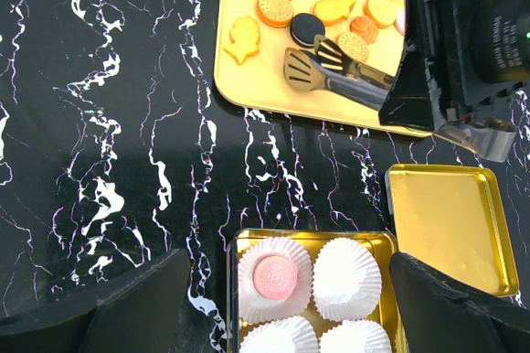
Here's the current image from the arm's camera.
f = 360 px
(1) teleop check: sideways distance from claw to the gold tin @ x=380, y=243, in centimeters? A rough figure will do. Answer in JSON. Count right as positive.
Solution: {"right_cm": 10}
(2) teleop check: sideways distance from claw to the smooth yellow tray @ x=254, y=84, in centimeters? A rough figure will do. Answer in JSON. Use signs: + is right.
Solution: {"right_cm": -5}
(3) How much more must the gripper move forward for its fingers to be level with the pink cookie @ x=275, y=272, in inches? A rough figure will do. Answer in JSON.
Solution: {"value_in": 4}
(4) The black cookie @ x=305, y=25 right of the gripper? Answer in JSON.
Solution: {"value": true}
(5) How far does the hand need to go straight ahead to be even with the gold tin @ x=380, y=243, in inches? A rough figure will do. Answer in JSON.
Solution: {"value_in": 6}
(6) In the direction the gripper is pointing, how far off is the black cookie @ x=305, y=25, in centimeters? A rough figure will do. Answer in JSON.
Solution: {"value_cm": 40}
